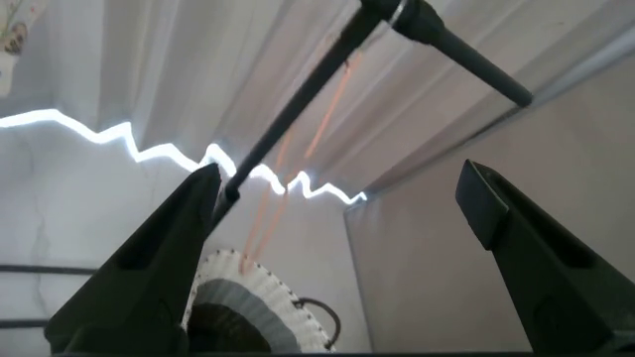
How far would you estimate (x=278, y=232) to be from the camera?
133.7 centimetres

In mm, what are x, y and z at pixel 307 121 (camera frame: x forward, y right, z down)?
(1153, -26, -207)

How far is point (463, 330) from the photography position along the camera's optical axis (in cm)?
104.3

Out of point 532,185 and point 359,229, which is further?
point 359,229

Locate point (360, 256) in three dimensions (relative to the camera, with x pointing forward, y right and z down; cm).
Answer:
(144.5, 21.0, 35.4)

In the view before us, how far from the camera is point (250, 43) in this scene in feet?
2.87

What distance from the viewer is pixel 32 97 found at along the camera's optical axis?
96.2 centimetres

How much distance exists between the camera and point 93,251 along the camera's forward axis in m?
0.96

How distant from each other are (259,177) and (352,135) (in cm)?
46.3

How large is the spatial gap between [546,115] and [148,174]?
54.62 inches

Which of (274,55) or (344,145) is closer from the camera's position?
(274,55)

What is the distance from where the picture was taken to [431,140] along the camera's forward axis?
127.8cm

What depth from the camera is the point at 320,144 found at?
1268 millimetres

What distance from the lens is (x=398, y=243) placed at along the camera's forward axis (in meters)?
1.33

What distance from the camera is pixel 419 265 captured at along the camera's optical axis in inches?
48.49

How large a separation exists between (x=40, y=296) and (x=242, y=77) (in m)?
0.83

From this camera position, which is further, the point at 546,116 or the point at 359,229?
the point at 359,229

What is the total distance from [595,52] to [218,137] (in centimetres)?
125.4

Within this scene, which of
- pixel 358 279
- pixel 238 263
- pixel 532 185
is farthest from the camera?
pixel 358 279

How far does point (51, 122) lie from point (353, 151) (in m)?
1.07

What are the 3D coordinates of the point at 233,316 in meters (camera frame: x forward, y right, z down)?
(0.928, -0.237, 0.407)

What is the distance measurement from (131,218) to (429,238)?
1078 mm

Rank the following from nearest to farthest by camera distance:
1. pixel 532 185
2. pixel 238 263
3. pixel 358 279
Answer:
pixel 238 263, pixel 532 185, pixel 358 279
